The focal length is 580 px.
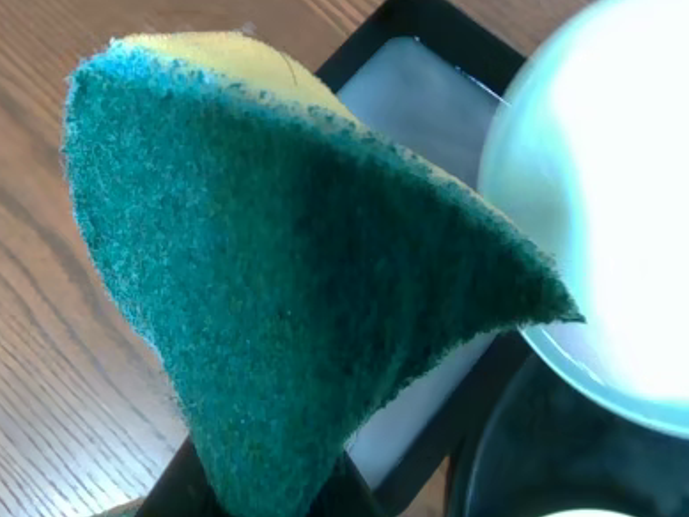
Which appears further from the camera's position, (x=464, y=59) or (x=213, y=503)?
(x=464, y=59)

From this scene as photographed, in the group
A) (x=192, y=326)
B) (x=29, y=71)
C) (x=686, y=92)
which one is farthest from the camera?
(x=29, y=71)

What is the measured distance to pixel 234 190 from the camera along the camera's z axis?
6.0 centimetres

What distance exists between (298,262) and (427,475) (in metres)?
0.270

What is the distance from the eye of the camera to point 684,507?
0.344 meters

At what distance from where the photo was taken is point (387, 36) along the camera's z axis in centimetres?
38.4

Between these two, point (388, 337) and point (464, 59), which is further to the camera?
point (464, 59)

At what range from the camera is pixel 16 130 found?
0.345 metres

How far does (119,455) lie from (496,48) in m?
0.328

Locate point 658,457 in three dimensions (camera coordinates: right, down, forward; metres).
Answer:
(0.171, 0.110, 0.349)

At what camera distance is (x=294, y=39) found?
1.270ft

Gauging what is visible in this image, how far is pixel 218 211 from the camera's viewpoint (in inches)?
2.38

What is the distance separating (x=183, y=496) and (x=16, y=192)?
337 millimetres

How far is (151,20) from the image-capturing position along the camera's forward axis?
1.237 feet

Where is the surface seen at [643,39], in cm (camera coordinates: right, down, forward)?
(12.1, -9.0, 25.0)

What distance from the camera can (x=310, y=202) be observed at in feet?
0.197

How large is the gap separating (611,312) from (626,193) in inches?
1.99

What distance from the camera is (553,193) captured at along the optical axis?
0.261 m

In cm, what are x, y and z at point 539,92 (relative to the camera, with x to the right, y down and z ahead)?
(8.1, -7.1, 25.5)

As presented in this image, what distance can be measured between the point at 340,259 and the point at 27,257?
1.075ft

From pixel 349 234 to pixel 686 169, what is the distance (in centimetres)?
24.3

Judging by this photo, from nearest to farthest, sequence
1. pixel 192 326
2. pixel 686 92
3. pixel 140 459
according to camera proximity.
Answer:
pixel 192 326
pixel 686 92
pixel 140 459

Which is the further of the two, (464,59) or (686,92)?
(464,59)
